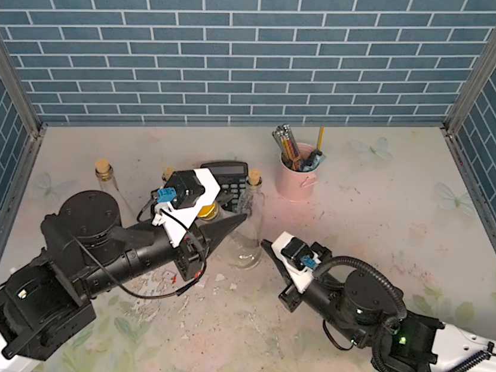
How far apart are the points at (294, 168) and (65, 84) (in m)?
0.646
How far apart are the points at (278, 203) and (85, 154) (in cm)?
52.9
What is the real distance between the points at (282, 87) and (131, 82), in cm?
40.1
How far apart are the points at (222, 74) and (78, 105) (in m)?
0.419
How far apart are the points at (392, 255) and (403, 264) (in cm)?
3.0
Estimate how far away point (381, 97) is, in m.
1.203
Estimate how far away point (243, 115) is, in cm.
125.3
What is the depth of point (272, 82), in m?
1.159
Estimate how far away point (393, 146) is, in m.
1.204
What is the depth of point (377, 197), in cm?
109.0
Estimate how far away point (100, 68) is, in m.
1.116
